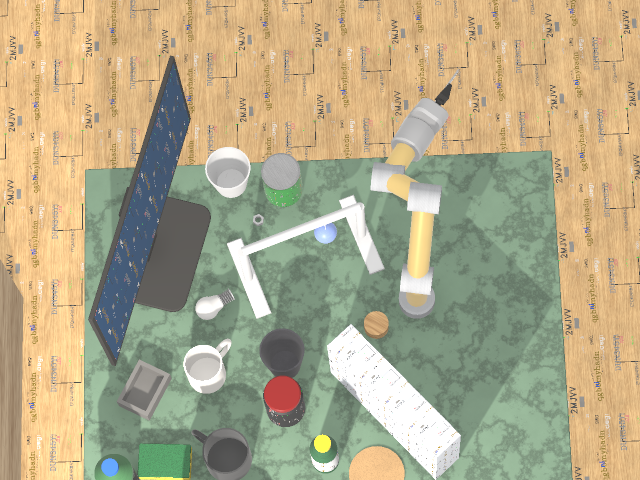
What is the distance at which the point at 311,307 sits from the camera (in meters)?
4.21

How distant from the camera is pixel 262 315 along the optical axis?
13.776 feet

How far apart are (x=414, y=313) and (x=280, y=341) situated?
258mm

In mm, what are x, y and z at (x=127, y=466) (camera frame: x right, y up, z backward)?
(-348, -409, -3998)

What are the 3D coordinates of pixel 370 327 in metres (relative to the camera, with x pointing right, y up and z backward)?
(0.095, -0.165, -4.165)

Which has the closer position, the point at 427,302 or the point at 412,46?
the point at 427,302

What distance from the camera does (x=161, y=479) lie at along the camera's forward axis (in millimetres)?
4114

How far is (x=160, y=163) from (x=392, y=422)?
637 mm

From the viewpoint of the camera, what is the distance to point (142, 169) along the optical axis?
392.4cm

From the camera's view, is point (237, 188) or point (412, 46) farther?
point (412, 46)

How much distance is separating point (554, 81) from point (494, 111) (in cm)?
16.3

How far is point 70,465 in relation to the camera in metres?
5.04

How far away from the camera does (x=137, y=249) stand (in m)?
4.05

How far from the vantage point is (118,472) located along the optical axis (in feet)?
13.04

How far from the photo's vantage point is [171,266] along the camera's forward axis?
4.24 metres

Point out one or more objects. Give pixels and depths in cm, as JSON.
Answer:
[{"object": "bulb", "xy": [213, 304], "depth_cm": 417.8}]

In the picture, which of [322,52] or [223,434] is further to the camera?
[322,52]

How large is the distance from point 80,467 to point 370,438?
1126 mm
